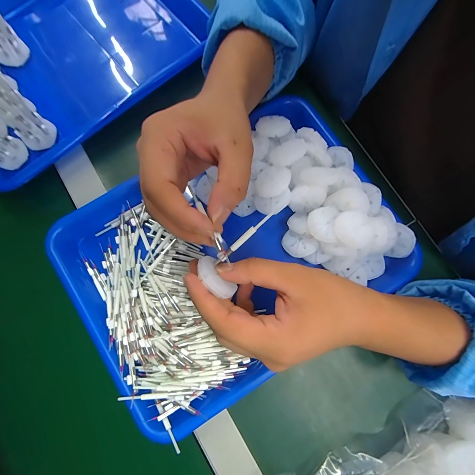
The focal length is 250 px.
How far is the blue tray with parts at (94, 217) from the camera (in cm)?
26.5
